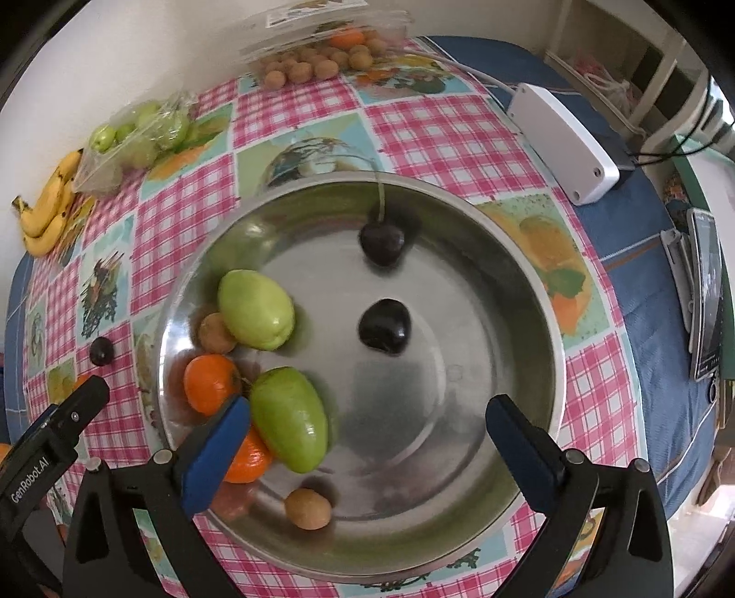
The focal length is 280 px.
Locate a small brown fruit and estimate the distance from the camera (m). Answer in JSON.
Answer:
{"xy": [308, 508], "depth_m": 0.121}

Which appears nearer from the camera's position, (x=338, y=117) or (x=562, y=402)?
(x=562, y=402)

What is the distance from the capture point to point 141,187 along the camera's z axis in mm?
208

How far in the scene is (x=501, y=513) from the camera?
0.333 ft

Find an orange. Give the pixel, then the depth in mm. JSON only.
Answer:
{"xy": [209, 384], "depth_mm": 129}

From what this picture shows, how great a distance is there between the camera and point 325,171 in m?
0.187

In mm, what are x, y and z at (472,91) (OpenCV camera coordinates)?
(104, -222, 198)

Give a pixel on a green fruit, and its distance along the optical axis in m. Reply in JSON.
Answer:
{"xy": [289, 421], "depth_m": 0.120}

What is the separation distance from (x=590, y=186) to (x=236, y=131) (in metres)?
0.310

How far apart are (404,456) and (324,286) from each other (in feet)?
0.359

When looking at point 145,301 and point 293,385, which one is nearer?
point 293,385

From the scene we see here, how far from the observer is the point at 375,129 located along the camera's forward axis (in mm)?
193

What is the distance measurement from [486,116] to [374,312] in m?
0.213

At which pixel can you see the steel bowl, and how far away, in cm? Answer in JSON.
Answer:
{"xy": [542, 294], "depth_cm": 12.4}

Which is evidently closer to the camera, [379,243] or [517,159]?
[379,243]

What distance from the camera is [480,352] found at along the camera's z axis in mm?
149

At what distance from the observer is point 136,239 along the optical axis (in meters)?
0.194

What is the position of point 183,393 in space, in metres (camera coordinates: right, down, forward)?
(-0.112, 0.048, 0.143)

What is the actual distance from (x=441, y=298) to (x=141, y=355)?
225 mm

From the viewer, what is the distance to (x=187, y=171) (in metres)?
0.203

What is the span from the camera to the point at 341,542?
12.2cm
